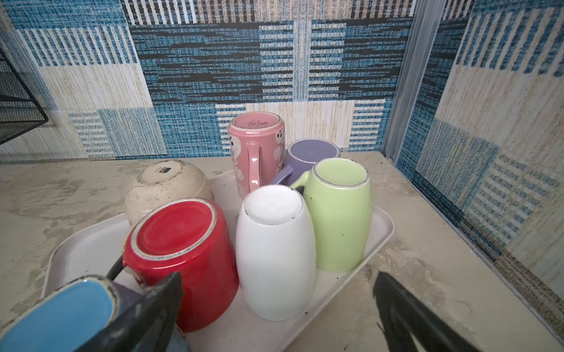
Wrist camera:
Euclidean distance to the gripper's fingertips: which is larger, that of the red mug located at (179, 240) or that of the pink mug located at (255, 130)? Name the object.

The pink mug.

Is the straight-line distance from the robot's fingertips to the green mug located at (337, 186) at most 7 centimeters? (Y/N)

N.

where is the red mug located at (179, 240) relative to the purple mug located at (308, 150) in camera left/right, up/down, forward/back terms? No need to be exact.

Left: 13 centimeters, down: 8 centimeters, back: 12 centimeters.

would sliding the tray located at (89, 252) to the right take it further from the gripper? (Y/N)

N.

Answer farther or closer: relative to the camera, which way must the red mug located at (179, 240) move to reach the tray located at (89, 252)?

Farther.

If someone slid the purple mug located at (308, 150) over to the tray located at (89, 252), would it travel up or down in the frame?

Down.

